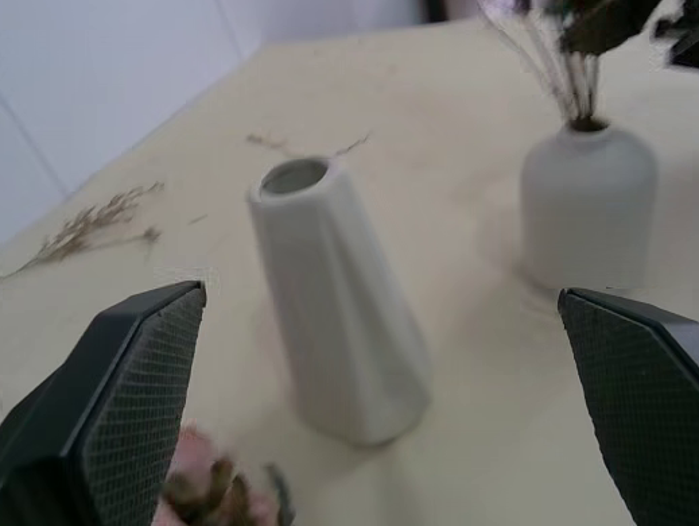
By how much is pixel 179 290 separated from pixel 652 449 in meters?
0.079

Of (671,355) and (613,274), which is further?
(613,274)

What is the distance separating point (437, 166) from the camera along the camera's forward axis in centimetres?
46.1

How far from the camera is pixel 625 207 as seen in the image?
26.4cm

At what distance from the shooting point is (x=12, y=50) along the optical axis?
0.546m

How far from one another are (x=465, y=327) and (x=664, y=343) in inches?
9.48

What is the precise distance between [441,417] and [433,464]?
26 millimetres

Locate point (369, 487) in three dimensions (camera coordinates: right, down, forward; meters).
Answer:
(0.010, 0.107, 0.250)

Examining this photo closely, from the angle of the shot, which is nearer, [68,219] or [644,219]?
[644,219]

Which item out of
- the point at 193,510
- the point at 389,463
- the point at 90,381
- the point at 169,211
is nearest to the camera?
the point at 90,381

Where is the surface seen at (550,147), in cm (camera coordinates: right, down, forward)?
(10.4, -6.0, 27.6)

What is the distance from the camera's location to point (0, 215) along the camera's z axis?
0.553 meters

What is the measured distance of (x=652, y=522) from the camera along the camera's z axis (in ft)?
0.245

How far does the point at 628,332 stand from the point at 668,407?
1.3 cm

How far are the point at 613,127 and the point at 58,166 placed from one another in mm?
571

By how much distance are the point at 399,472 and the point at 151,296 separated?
7.76 inches

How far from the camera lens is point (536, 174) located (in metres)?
0.279

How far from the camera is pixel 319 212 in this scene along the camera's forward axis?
7.79 inches

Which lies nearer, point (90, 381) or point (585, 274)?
point (90, 381)

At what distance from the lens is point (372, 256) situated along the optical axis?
219 millimetres

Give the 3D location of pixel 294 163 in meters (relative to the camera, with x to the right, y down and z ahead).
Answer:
(-0.023, -0.041, 0.219)

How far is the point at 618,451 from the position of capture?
8.3cm

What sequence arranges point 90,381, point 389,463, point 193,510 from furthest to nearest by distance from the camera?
point 389,463, point 193,510, point 90,381
